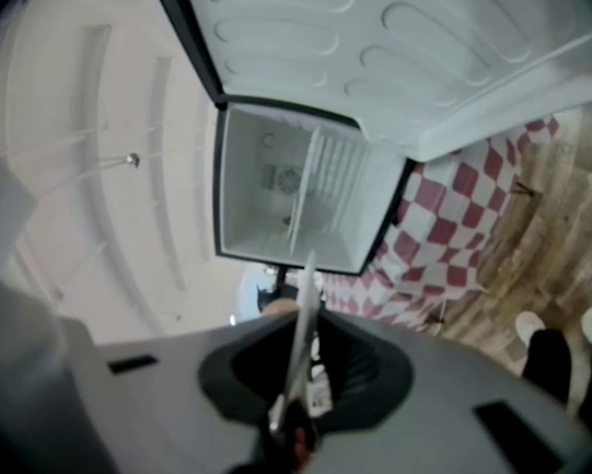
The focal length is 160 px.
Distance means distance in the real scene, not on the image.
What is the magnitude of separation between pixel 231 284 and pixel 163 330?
195.3cm

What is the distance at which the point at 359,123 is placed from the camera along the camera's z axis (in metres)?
0.221

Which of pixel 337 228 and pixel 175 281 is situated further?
pixel 175 281

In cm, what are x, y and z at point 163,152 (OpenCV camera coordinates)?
(-257.8, -159.6, 249.3)

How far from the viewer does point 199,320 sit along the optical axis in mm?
3682

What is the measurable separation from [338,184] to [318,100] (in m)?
0.359

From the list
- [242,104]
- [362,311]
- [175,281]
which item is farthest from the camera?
[175,281]

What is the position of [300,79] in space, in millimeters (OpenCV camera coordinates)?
(3, -226, 180)

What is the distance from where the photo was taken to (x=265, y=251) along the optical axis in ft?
1.560

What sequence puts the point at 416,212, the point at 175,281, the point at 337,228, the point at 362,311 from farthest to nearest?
the point at 175,281 → the point at 337,228 → the point at 362,311 → the point at 416,212

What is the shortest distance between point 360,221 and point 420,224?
0.199 metres

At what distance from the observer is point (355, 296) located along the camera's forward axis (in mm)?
558

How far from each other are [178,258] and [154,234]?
2.838ft

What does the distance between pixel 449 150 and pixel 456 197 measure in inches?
5.60

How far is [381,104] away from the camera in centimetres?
18.9

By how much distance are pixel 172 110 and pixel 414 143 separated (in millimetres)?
3959

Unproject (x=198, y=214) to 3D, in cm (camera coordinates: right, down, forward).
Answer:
(-235.1, -54.0, 365.0)

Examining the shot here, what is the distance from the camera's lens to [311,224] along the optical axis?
626 mm

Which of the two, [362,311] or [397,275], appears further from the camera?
[362,311]

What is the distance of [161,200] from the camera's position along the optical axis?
111.71 inches

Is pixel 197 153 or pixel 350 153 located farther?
pixel 197 153

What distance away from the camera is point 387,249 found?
41.6cm

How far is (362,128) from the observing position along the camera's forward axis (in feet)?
0.731
